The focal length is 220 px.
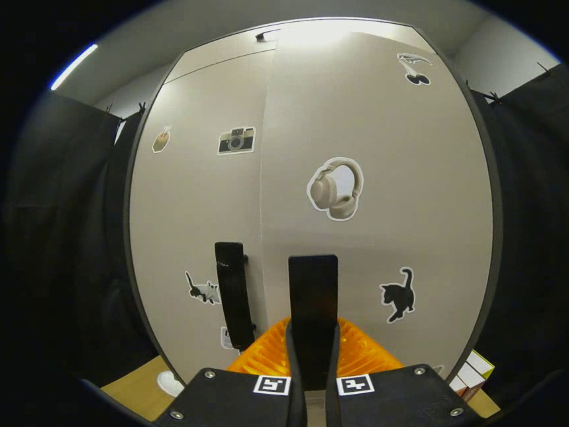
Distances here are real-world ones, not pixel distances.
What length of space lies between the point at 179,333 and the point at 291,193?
0.310 m

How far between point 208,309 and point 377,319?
219 millimetres

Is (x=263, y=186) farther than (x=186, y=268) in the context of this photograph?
No

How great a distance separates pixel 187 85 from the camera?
30.1 centimetres

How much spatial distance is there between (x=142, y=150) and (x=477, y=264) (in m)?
0.536

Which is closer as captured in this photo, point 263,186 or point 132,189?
point 263,186

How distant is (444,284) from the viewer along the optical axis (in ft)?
0.566

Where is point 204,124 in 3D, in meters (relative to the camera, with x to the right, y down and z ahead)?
(-0.125, -0.152, 0.279)

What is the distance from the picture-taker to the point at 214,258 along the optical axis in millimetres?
257

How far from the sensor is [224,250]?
0.213 meters

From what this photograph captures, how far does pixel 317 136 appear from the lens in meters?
0.209

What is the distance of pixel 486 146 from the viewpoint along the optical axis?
0.555ft

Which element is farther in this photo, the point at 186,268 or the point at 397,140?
the point at 186,268

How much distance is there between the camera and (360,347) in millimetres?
92

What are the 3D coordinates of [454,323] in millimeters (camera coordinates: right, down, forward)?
(203, 153, 163)

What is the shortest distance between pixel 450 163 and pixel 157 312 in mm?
487

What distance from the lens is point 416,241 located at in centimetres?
18.3

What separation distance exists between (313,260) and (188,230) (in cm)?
20.2

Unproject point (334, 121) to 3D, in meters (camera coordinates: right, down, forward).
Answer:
(0.052, -0.114, 0.207)

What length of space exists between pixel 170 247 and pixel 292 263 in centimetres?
22.1

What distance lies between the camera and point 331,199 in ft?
0.657
